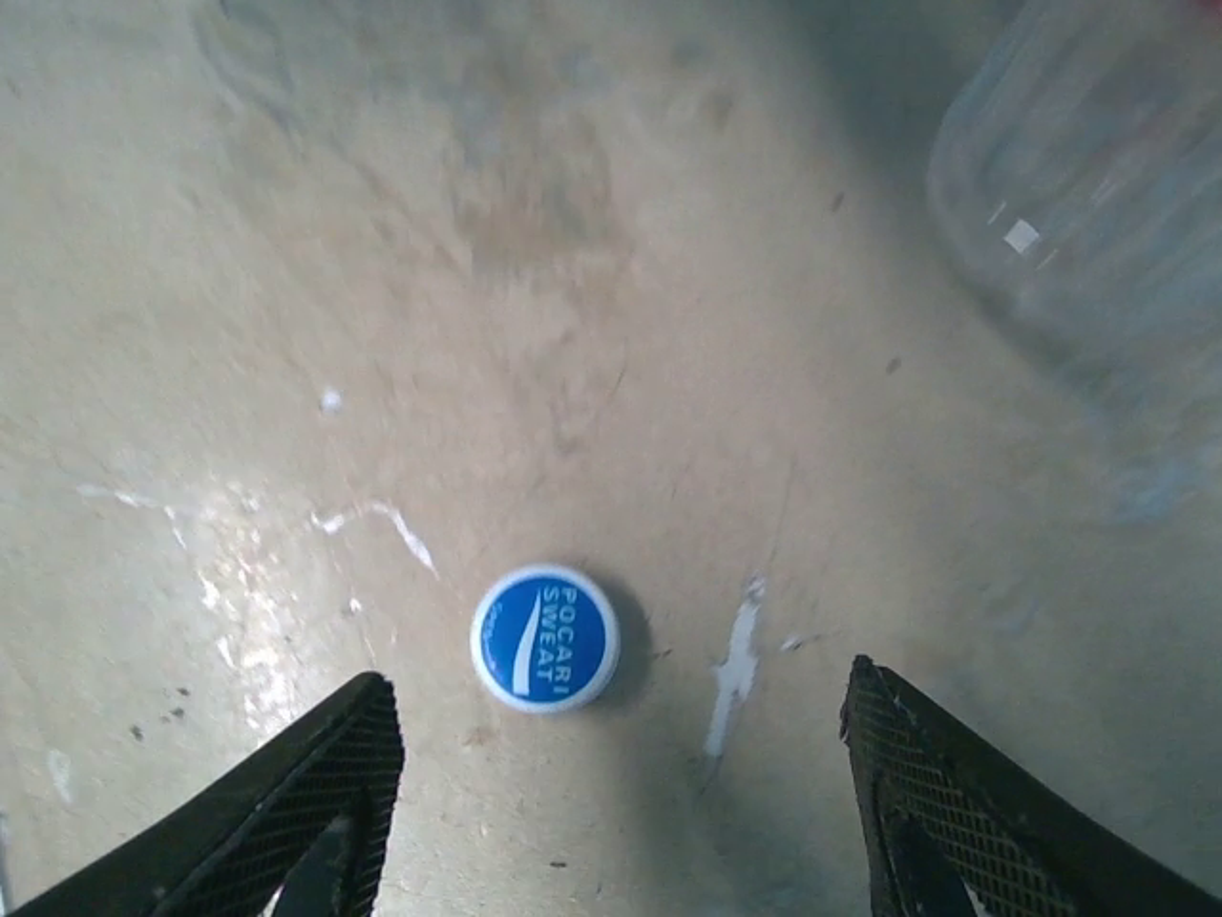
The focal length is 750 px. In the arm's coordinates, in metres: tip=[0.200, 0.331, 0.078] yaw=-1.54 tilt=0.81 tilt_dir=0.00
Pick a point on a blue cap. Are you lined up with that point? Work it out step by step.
Blue cap: pixel (548, 637)
Where the gripper would land if lowered straight down: (615, 707)
Offset right in the image ≈ -0.013 m
Offset up in the image ≈ 0.013 m
Image right, in the arm's axes = (cos(yaw), sin(yaw)) = (cos(-1.54), sin(-1.54)) = (0.031, -1.000)
Image up, in the arm's axes = (-sin(yaw), cos(yaw)) = (1.000, 0.031)
Move = offset right × image right + offset up × image up = -0.013 × (0.031, -1.000) + 0.013 × (1.000, 0.031) = (0.013, 0.013) m
Goal = tip + move = (0.200, 0.331) + (0.013, 0.013) = (0.213, 0.344) m
Length of the move = √(0.013² + 0.013²) = 0.018 m
Lined up (within 0.02 m)? 0.018 < 0.02, so yes
